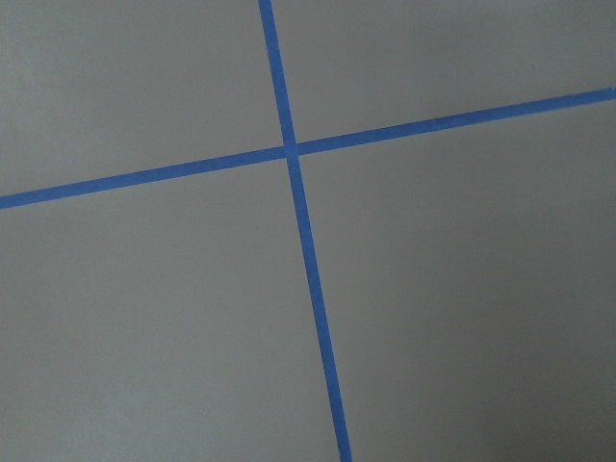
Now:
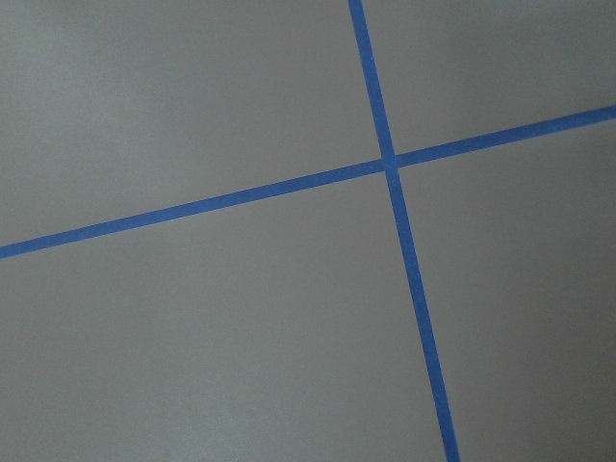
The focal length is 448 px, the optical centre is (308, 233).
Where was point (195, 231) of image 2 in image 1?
[97, 208]
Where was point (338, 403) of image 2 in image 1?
[235, 377]
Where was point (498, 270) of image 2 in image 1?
[385, 254]
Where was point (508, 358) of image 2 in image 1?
[391, 334]
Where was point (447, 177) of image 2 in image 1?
[342, 167]
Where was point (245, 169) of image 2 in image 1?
[150, 149]
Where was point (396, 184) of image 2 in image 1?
[296, 171]
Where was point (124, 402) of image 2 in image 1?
[19, 380]
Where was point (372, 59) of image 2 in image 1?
[278, 50]
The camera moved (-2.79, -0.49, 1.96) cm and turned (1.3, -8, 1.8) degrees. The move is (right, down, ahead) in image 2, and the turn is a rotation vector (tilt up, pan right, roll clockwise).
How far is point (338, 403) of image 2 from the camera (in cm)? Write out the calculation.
In image 1: (235, 377)
Lens distortion: small
Corrected for the turn = (235, 377) rotated by (-1.3, 8, -1.8) degrees = (303, 388)
Parallax in x = 303 − 338 = -35 px
Pixels from centre = 303 − 308 = -5 px
Depth = (focal length × move right − pixels from centre × move ahead) ÷ parallax = (448 × (-2.79) − (-5) × 1.96) ÷ (-35) = (-1249.92 − (-9.8)) ÷ (-35) = -1240.12 ÷ (-35) = 35.4 cm
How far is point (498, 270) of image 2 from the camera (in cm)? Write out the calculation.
In image 1: (385, 254)
Lens distortion: small
Corrected for the turn = (385, 254) rotated by (-1.3, 8, -1.8) degrees = (452, 262)
Parallax in x = 452 − 498 = -46 px
Pixels from centre = 452 − 308 = 144 px
Depth = (focal length × move right − pixels from centre × move ahead) ÷ parallax = (448 × (-2.79) − 144 × 1.96) ÷ (-46) = (-1249.92 − 282.24) ÷ (-46) = -1532.16 ÷ (-46) = 33.3 cm
